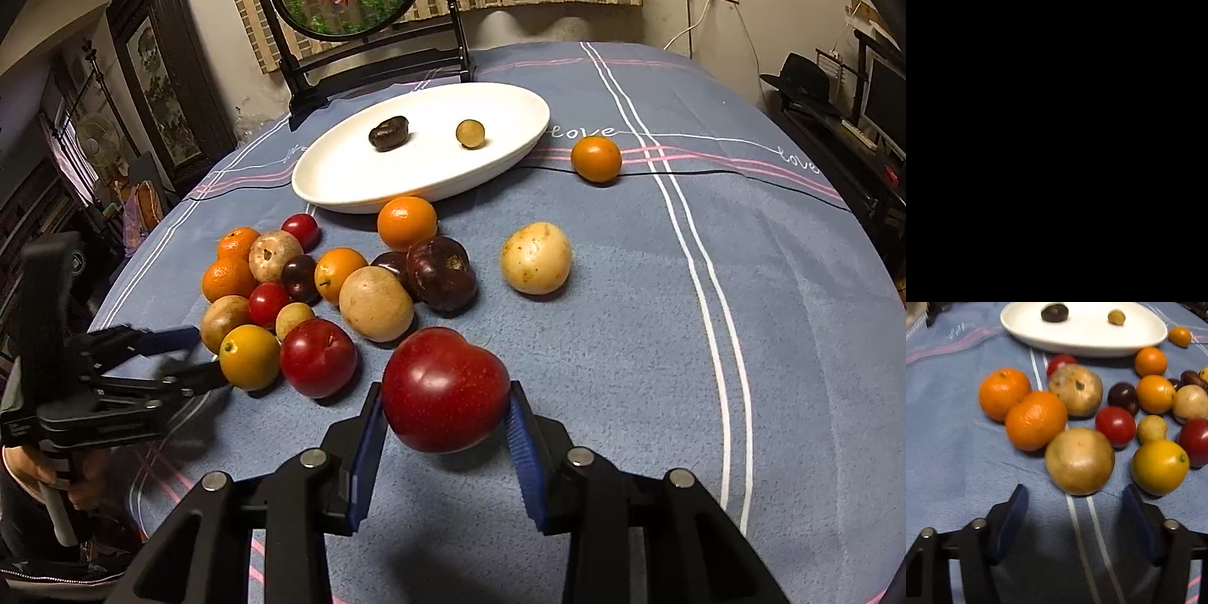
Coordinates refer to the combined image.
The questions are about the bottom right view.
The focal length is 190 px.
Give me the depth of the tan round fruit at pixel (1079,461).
0.107 m
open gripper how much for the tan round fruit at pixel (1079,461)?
0.042 m
